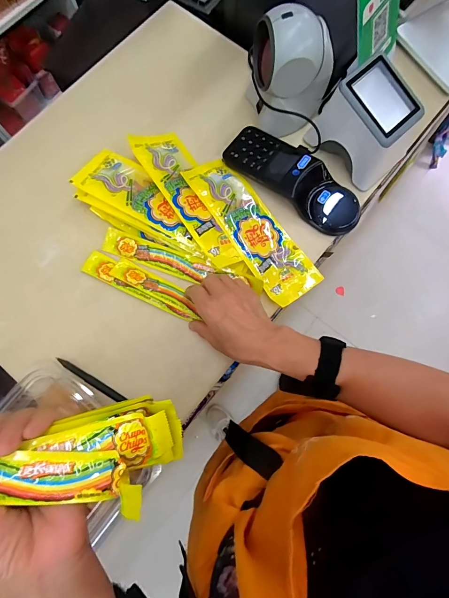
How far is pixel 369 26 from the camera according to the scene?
44.0cm

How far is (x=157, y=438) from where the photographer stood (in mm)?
234

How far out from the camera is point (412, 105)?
1.404 ft

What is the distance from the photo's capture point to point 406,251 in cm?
141.3

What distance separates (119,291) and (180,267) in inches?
3.71

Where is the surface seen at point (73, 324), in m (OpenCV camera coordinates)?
(-0.212, 0.036, 0.454)

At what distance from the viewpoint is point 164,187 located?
451 millimetres

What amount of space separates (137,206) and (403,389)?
1.265 ft

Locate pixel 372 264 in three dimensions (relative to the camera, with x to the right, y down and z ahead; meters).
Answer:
(0.619, -0.142, 1.349)

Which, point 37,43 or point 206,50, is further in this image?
point 37,43

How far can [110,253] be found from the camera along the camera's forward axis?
464 mm

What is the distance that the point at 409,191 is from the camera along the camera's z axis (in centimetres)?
146.1

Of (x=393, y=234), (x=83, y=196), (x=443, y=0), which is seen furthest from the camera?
(x=393, y=234)

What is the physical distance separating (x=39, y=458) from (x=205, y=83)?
1.952 feet

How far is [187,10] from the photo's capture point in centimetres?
56.7

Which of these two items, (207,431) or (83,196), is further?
(207,431)

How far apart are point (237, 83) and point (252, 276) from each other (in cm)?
34.4

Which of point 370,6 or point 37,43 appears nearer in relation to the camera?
point 370,6

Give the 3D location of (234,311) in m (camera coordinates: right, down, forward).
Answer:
(0.012, 0.014, 0.370)

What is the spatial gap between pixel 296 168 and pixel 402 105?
157 mm

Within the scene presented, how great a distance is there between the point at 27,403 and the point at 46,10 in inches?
60.48

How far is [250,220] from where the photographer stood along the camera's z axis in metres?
0.46

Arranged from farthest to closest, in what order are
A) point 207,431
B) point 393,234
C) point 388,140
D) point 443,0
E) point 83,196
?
point 393,234 → point 207,431 → point 443,0 → point 83,196 → point 388,140
